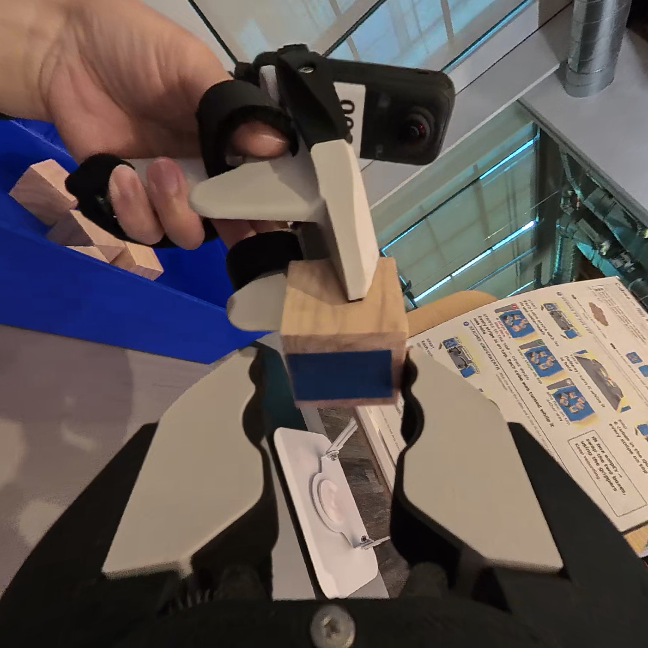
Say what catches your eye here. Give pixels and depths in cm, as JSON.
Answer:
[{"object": "blue bin", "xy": [39, 291], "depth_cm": 27.1}]

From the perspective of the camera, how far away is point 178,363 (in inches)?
16.79

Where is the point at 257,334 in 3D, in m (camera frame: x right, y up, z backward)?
(-0.077, -0.018, -0.435)

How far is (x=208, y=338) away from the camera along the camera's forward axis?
0.408 meters

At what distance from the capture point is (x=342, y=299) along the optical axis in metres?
0.121

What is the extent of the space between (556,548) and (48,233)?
0.460m

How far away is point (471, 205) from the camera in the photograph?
4.657 meters

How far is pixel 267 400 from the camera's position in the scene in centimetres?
53.8

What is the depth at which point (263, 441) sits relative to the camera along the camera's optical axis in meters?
0.470

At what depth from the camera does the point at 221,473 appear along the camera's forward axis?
0.248 feet

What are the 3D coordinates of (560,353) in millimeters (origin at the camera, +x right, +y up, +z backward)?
(287, -40, -439)

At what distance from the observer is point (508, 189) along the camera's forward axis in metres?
4.643

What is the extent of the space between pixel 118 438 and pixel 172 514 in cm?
28.6

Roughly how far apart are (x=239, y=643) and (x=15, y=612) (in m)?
0.036

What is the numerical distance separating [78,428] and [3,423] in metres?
0.047
